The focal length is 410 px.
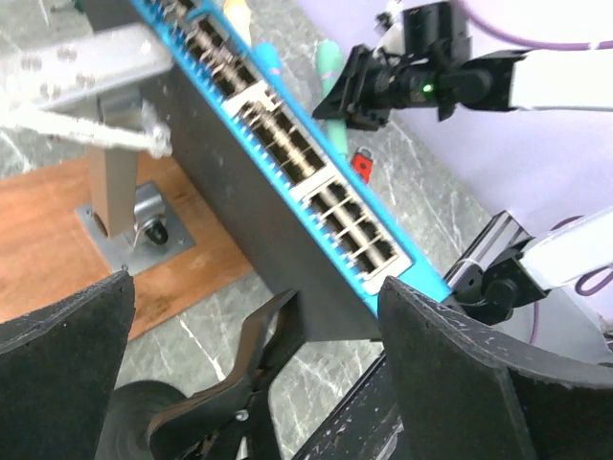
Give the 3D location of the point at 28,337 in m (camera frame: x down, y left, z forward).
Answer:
(0.022, 0.058, 0.081)

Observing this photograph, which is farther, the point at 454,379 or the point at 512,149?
the point at 512,149

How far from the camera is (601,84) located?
0.41 metres

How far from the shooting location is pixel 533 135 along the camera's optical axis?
0.74m

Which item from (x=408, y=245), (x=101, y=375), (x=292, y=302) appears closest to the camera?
(x=101, y=375)

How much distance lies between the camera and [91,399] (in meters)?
0.11

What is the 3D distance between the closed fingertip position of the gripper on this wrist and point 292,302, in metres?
0.02

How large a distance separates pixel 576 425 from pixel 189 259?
45.4 centimetres

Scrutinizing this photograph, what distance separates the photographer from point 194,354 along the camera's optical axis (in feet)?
1.45

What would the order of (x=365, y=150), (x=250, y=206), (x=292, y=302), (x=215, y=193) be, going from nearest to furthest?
1. (x=292, y=302)
2. (x=250, y=206)
3. (x=215, y=193)
4. (x=365, y=150)

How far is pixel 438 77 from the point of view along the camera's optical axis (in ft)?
1.64

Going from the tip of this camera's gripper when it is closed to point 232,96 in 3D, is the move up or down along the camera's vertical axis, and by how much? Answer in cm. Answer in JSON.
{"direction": "up", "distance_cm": 9.8}

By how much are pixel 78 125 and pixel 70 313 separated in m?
0.16

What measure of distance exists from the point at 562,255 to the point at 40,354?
21.65 inches

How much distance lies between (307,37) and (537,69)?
19.88 inches

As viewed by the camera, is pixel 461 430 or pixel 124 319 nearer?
pixel 461 430

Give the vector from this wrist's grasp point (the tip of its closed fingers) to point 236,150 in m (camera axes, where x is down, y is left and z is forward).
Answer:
(-0.068, 0.026, 0.109)

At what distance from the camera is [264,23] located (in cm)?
78.3

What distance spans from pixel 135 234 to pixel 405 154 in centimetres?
53.2

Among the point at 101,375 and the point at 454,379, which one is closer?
the point at 454,379

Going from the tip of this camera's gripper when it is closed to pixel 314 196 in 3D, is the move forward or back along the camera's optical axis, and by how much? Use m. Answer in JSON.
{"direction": "forward", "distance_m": 0.089}

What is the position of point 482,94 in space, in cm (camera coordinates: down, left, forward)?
(-14.7, -19.0, 46.5)

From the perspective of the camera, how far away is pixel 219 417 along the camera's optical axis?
0.463 ft

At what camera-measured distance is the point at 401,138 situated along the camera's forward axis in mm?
807

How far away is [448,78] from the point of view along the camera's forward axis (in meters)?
0.48

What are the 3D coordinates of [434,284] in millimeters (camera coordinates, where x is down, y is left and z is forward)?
(30, -69, 232)

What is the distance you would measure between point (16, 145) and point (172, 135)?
198 millimetres
